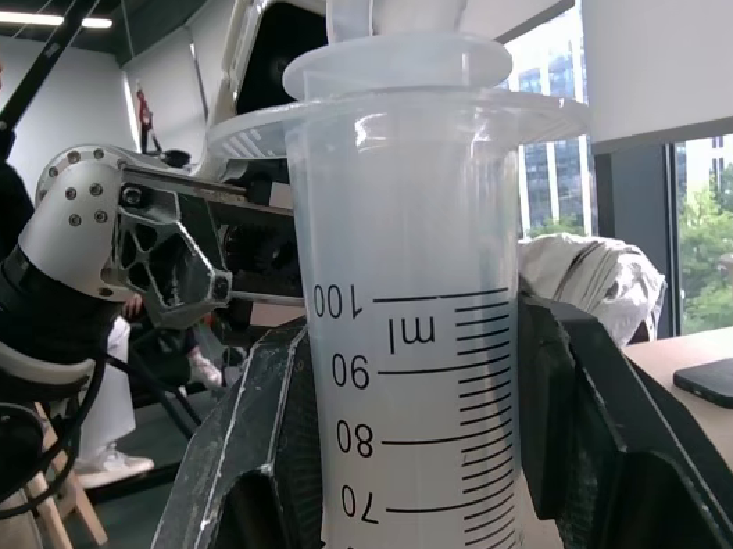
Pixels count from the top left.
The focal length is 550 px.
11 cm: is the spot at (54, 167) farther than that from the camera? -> yes
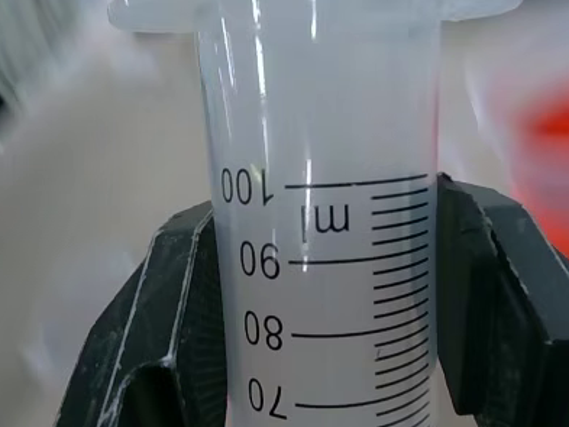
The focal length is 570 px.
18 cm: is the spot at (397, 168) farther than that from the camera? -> no
